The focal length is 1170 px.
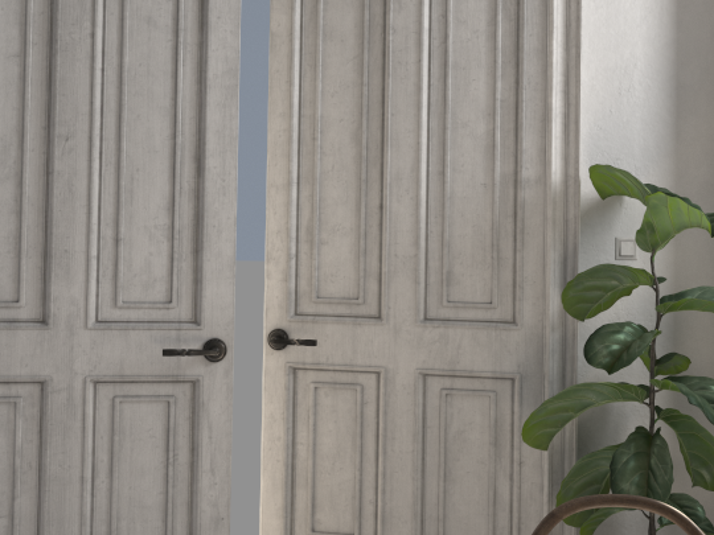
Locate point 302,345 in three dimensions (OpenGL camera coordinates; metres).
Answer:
(-0.20, -0.28, -4.26)

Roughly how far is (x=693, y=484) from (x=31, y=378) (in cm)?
220

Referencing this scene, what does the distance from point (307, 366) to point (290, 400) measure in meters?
0.15

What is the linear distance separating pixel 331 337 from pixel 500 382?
637 mm

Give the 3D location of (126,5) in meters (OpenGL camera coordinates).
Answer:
(-0.77, 0.88, -3.90)

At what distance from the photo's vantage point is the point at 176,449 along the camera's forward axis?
399 centimetres

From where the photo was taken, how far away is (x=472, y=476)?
4.21m

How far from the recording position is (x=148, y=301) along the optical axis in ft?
13.0

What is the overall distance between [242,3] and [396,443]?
40.7 m

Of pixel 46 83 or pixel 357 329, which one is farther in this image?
pixel 357 329

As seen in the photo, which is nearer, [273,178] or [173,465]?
[173,465]

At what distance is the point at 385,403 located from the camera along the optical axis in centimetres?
427

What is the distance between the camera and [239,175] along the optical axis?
44982mm

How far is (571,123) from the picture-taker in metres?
4.05

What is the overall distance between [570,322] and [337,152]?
105 centimetres

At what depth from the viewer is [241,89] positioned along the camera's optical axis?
44487 mm

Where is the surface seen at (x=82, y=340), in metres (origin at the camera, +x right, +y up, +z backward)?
(-0.90, -0.24, -3.91)

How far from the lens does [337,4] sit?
4292mm

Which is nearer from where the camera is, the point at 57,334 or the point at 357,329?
the point at 57,334

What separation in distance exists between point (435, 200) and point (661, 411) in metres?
1.09

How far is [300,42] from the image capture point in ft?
14.2
